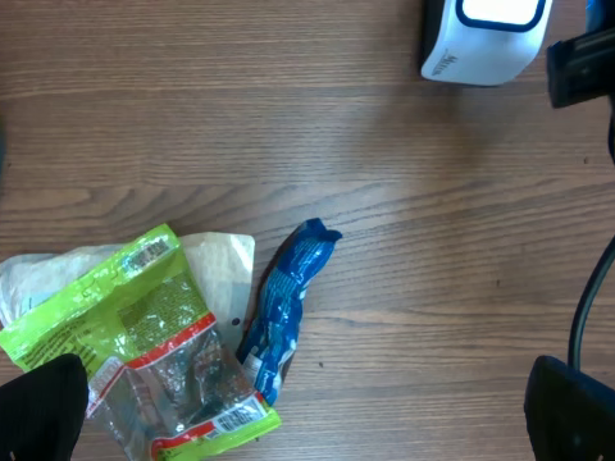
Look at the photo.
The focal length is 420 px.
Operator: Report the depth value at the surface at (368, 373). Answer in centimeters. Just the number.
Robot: 39.3
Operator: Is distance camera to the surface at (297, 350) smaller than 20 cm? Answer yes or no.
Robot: No
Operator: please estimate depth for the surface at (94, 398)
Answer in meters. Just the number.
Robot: 0.284
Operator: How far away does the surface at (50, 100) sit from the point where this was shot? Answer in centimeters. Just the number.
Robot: 37.2
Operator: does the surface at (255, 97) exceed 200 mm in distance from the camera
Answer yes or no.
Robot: Yes
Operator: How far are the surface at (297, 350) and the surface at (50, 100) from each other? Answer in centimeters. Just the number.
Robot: 32.2
